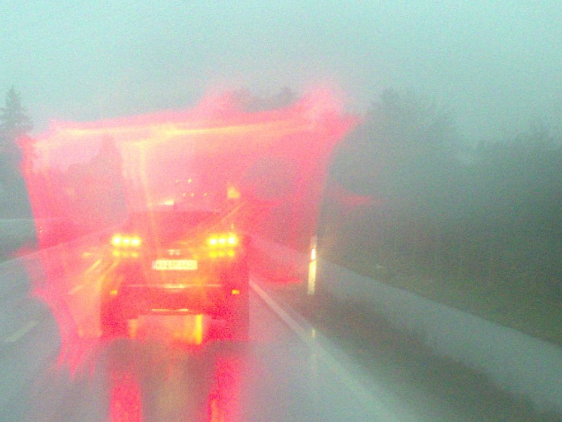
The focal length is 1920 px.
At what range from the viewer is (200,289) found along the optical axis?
21.4m

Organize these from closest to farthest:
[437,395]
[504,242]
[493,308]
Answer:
[437,395]
[493,308]
[504,242]

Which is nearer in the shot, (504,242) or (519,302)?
(519,302)

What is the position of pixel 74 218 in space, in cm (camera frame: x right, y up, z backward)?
(-233, -9, -2153)

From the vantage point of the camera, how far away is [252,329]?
70.5 ft

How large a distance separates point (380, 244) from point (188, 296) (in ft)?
44.2

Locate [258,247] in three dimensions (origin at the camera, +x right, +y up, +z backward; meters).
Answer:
(-0.26, -0.41, -21.56)

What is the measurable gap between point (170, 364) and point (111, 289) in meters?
1.08

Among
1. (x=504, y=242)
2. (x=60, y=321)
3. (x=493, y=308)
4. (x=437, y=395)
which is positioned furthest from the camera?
(x=504, y=242)

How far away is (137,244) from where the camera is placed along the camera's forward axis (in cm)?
2141

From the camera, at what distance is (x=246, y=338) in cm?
2148

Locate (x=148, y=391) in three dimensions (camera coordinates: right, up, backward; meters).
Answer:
(-1.48, -2.00, -21.37)

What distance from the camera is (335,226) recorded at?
34.7m

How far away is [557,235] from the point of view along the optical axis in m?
41.1

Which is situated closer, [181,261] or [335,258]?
[181,261]

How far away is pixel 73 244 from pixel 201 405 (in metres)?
2.29

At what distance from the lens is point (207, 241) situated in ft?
70.4

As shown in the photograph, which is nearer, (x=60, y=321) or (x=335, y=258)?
(x=60, y=321)

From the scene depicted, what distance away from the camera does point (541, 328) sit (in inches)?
1111

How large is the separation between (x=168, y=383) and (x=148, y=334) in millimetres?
599

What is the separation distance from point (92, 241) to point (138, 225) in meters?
0.55

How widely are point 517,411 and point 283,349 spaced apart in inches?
234

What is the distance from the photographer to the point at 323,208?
34.6 meters
